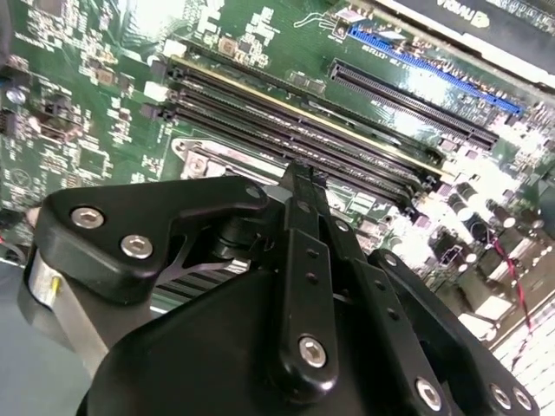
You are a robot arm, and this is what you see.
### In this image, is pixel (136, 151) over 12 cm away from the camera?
Yep

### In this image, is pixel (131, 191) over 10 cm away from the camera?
Nope

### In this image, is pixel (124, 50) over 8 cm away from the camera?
Yep

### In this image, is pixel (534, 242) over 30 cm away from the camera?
Nope

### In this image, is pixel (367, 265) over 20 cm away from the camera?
Nope

